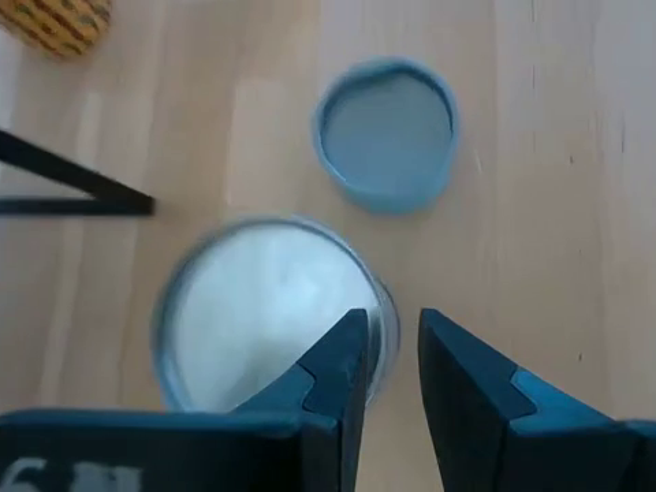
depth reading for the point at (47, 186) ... 26.4cm
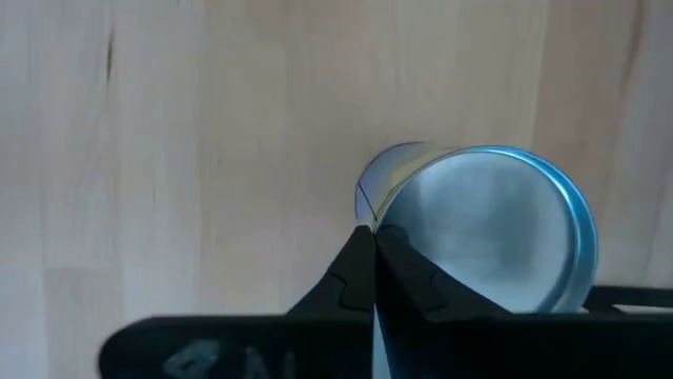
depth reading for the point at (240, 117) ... 18.9cm
